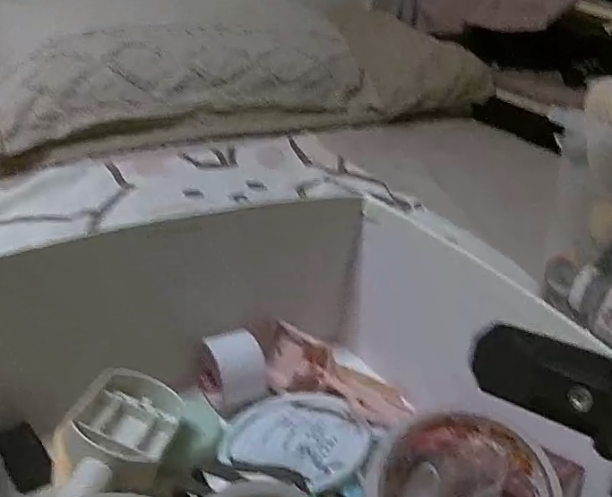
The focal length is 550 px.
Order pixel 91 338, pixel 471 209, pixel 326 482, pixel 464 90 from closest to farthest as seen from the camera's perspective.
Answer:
1. pixel 326 482
2. pixel 91 338
3. pixel 471 209
4. pixel 464 90

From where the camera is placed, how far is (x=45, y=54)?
74.8 centimetres

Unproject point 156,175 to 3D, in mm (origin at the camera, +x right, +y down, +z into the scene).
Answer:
(-182, -95, 659)

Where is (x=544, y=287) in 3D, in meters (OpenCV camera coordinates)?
(0.218, 0.027, 0.471)

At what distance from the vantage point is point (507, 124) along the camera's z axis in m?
1.210

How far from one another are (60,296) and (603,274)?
40.5cm

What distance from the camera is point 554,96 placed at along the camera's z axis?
113.2cm

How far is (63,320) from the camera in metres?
0.263

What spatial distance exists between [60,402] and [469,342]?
0.744ft

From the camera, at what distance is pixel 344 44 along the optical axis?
1.031 metres

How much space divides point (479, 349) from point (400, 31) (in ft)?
4.067

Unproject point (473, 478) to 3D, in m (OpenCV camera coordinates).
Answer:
(0.069, 0.091, 0.201)

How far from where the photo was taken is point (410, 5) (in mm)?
1363

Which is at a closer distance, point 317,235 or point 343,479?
point 343,479

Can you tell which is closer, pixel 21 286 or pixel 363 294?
pixel 21 286

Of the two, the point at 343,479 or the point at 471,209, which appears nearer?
the point at 343,479

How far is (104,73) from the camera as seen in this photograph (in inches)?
30.04

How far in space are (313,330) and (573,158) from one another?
0.260 meters

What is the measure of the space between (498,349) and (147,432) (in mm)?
185

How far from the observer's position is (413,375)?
1.075 ft

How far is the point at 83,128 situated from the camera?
74.5 cm

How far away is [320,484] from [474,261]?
0.137 metres

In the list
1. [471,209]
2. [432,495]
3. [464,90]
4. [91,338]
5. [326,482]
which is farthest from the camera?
[464,90]
